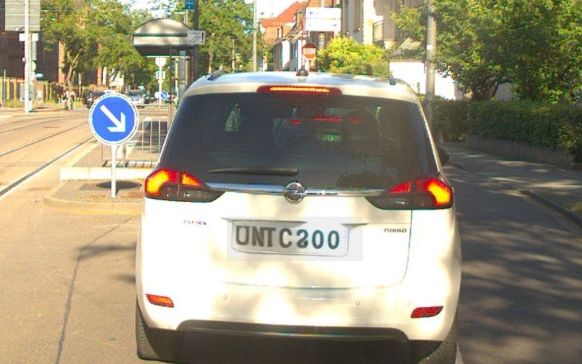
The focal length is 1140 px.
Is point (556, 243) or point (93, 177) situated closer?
point (556, 243)

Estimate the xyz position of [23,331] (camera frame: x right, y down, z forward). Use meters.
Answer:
(-1.72, 0.91, 7.34)

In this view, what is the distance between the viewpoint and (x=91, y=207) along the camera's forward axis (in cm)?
1448

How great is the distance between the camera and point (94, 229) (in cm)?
1269

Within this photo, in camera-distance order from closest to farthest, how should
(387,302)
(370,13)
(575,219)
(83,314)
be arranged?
(387,302)
(83,314)
(575,219)
(370,13)

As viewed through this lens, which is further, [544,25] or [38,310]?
[544,25]

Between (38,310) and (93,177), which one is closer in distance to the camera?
(38,310)

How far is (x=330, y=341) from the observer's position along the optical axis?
23.0ft

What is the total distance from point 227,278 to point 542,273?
5320mm

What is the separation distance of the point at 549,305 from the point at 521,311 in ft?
1.66

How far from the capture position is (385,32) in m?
67.0

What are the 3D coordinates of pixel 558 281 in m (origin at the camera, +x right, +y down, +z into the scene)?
(2.32, 0.82, 10.06)

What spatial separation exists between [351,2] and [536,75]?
42867 mm

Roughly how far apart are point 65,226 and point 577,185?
31.8 feet

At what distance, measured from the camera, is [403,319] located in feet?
19.2

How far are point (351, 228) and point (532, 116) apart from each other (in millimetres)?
20605

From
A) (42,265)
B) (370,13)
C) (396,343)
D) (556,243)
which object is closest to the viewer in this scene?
(396,343)

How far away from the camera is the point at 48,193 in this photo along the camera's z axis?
16.6m

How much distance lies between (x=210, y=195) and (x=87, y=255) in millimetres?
5027

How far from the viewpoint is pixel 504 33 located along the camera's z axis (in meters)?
30.2

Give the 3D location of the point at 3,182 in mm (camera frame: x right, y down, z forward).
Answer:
(-4829, 12, 19044)

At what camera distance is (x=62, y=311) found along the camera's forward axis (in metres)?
8.02

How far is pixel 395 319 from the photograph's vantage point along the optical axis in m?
5.83
